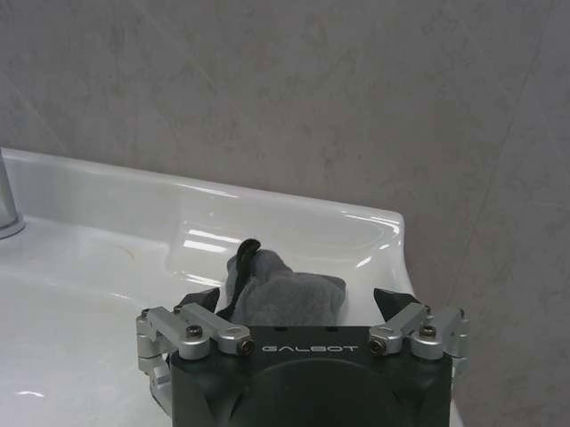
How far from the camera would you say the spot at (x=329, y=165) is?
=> 346 mm
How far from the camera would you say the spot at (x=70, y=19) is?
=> 332 mm
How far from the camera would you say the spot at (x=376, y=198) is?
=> 350 mm
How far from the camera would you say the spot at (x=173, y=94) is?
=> 343 mm
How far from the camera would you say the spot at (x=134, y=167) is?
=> 375 mm
